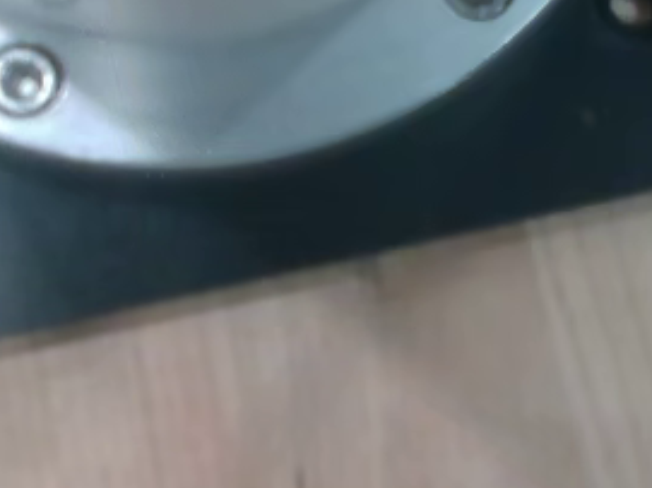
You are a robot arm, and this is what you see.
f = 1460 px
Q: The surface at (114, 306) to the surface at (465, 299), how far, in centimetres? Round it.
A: 4 centimetres
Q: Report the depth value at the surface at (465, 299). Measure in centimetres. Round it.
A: 19 centimetres
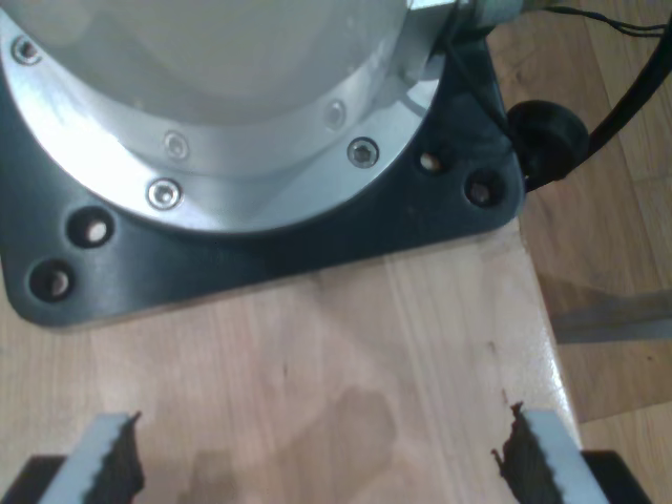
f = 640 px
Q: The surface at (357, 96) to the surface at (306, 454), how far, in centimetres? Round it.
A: 11 centimetres
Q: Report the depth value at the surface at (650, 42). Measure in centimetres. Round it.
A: 110 centimetres
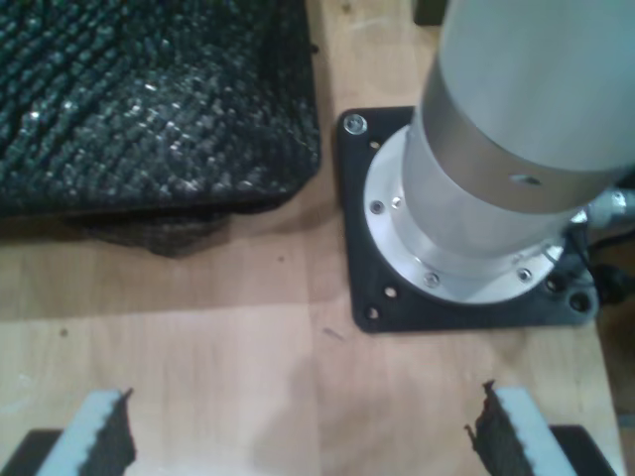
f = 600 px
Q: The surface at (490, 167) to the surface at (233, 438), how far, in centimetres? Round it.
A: 21 centimetres
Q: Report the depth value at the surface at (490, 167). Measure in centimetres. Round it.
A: 22 centimetres
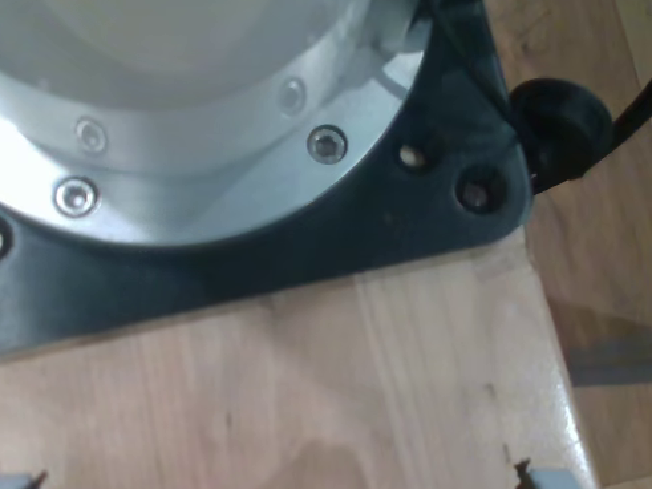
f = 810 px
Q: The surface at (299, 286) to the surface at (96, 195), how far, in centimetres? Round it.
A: 5 centimetres
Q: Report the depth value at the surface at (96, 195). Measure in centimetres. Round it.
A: 16 centimetres
